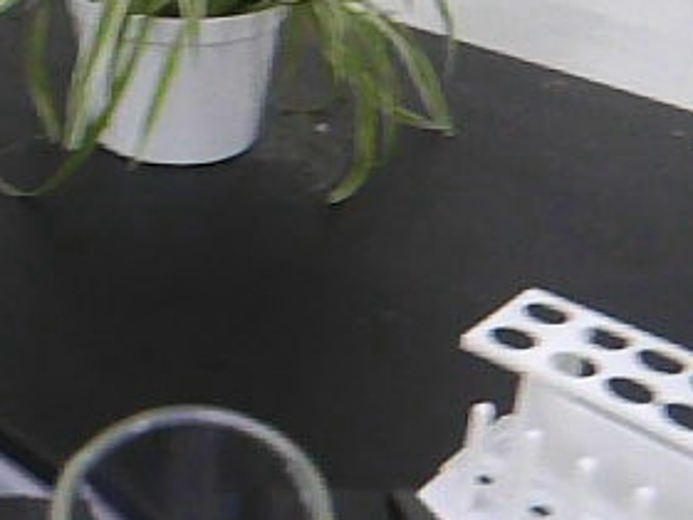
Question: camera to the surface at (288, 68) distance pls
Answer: Depth: 116.3 centimeters.

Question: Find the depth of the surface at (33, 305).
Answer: It's roughly 78.2 centimeters from the lens.

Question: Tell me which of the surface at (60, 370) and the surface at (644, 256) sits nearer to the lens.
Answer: The surface at (60, 370) is in front.

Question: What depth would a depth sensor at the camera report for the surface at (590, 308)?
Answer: The depth is 85.7 centimeters.

